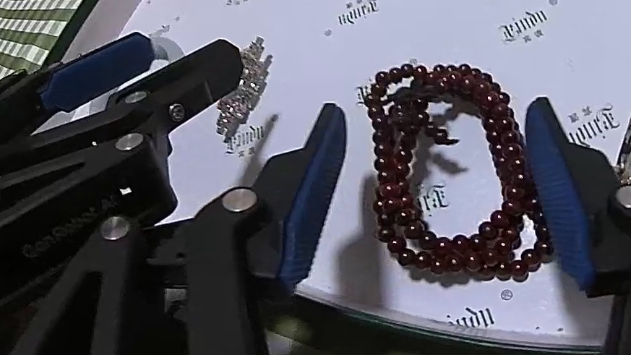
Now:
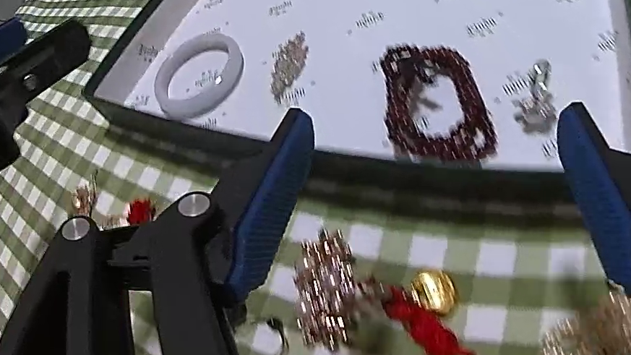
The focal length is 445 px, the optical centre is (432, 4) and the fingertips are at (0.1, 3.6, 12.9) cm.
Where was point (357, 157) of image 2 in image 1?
[328, 306]
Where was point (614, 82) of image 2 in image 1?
out of view
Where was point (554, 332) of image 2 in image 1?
out of view
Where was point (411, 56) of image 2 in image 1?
[416, 86]
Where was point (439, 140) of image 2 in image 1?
[460, 244]
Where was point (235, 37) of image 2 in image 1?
[181, 42]
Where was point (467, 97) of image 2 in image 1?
[506, 159]
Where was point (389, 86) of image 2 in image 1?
[378, 143]
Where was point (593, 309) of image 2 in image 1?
out of view
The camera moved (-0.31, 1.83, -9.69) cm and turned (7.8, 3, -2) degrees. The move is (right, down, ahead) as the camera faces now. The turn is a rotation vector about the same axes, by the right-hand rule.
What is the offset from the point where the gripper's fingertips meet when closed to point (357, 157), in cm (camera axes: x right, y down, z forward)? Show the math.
Same point in image 1: (328, 306)
Lens distortion: too large to triangulate
Estimated depth ≈ 16.9 cm
Right of the camera ≈ -3.0 cm
Down from the camera ≈ 6.1 cm
From the fingertips = (right, down, depth) - fingertips = (-3.0, 6.1, 16.9) - (0.1, 3.6, 12.9) = (-3.1, 2.5, 4.0) cm
Between the fingers? no
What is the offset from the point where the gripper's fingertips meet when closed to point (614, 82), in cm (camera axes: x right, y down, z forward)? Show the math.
Same point in image 1: out of view, so can't triangulate
Estimated depth ≈ 21.3 cm
Right of the camera ≈ 9.4 cm
Down from the camera ≈ 4.0 cm
From the fingertips = (right, down, depth) - fingertips = (9.4, 4.0, 21.3) - (0.1, 3.6, 12.9) = (9.3, 0.4, 8.4) cm
Between the fingers? no
